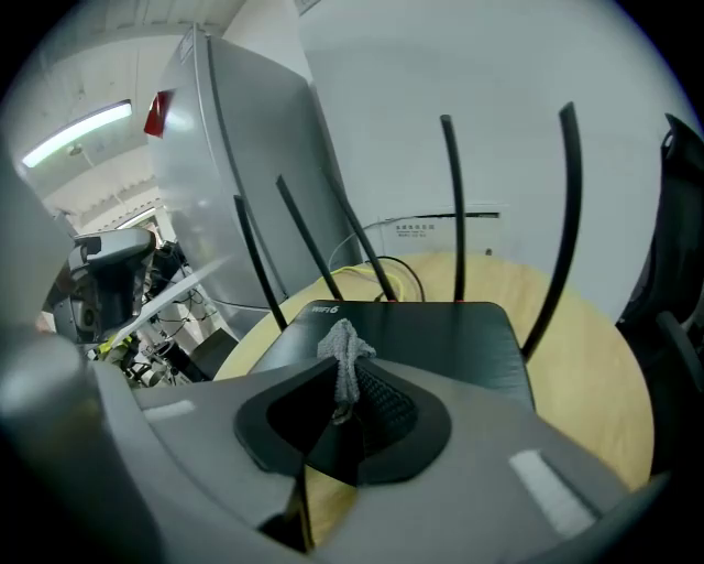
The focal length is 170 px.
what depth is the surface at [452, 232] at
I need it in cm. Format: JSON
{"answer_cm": 33.6}
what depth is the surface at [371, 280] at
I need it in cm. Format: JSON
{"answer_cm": 32.6}
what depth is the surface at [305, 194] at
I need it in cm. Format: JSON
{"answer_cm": 49.7}
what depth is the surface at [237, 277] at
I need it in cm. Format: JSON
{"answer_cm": 38.3}
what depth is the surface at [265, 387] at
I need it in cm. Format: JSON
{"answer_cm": 6.2}
